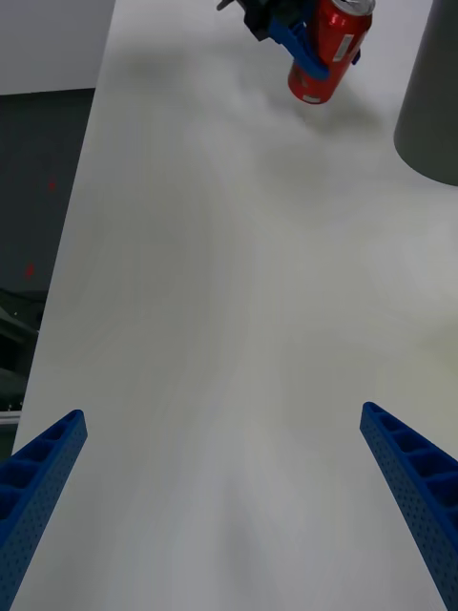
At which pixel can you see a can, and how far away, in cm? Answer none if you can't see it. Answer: (327, 48), 39.1 cm
